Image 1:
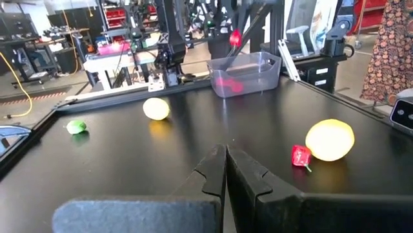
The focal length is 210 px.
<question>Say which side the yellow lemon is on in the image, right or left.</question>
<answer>right</answer>
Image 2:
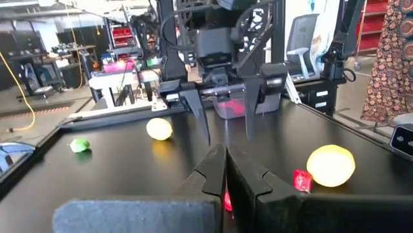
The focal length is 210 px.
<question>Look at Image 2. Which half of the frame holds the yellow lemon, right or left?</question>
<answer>right</answer>
